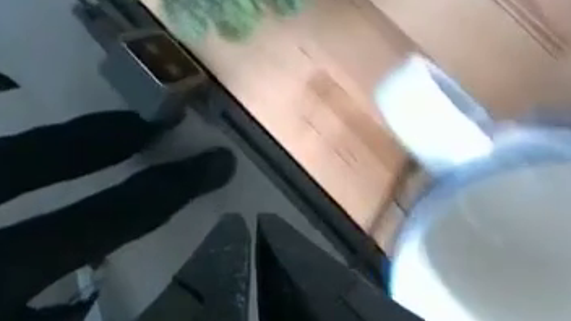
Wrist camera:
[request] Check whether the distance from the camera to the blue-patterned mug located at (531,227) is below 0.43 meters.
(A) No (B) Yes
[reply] B
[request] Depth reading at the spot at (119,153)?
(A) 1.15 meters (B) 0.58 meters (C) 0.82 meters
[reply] A
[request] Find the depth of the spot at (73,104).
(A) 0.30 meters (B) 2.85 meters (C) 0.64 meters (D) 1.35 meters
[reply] D
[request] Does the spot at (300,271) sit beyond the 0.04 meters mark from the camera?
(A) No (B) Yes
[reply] B
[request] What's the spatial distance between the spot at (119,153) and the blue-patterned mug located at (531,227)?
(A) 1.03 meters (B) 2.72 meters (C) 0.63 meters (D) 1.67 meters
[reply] A
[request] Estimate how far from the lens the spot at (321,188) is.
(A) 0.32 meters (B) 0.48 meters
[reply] A
